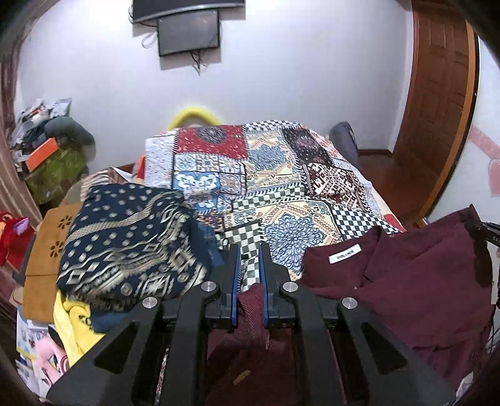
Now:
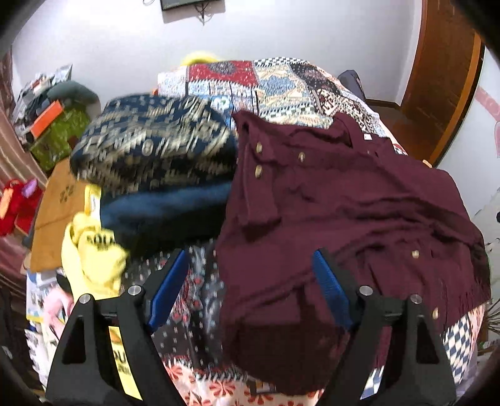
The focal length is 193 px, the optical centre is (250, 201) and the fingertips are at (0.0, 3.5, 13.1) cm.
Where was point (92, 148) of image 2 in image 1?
[75, 279]
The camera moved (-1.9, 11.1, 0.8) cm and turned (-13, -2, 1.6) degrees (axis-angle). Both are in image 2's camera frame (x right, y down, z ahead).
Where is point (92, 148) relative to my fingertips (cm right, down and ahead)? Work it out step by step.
Match in image 1: (75, 279)
Lens distortion: too large to triangulate
Depth ≈ 13.8 cm
Right of the camera ≈ -15.8 cm
Down from the camera ≈ -5.3 cm
From the fingertips = (right, down, depth) - fingertips = (-15.8, -5.3, 13.8) - (0.0, 3.5, 13.1) = (-15.8, -8.8, 0.7) cm
If I closed now, would that point be between the fingertips? no
